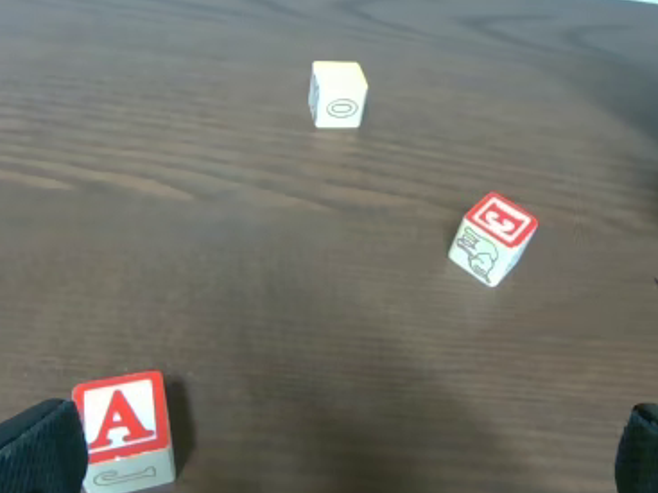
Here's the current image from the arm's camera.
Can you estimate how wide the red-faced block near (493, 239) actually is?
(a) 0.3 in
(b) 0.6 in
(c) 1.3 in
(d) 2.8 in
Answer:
(c) 1.3 in
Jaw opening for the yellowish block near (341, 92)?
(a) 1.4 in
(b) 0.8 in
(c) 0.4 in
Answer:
(a) 1.4 in
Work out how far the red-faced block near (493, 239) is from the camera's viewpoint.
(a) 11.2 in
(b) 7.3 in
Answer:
(a) 11.2 in
